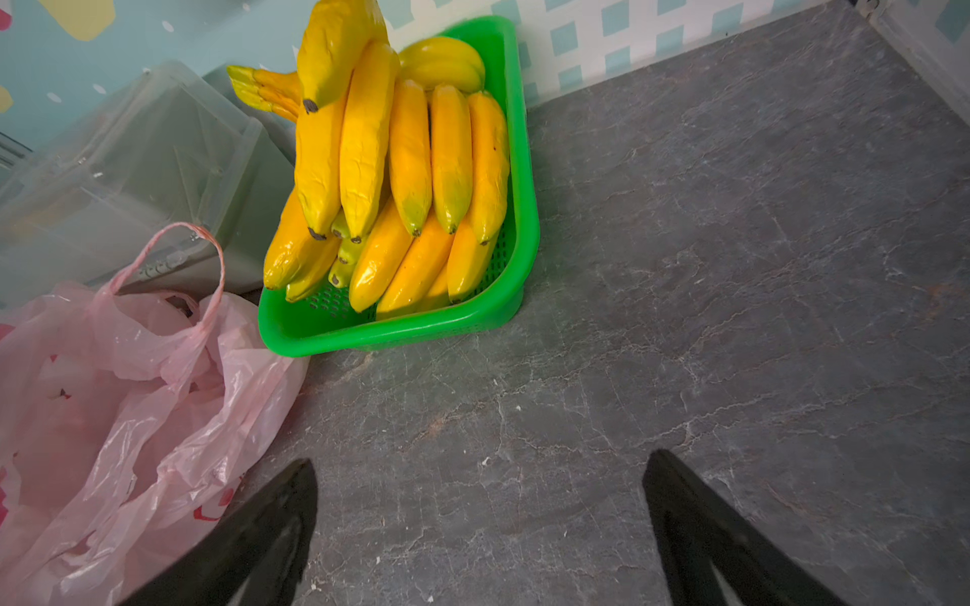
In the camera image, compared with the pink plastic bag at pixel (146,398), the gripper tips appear lower.
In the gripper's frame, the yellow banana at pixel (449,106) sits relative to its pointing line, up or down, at 92mm up.
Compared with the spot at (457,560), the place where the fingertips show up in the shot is higher.
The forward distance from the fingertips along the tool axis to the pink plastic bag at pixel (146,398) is 183mm.
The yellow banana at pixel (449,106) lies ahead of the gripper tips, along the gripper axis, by 273mm.
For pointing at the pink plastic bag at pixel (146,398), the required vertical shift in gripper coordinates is down.
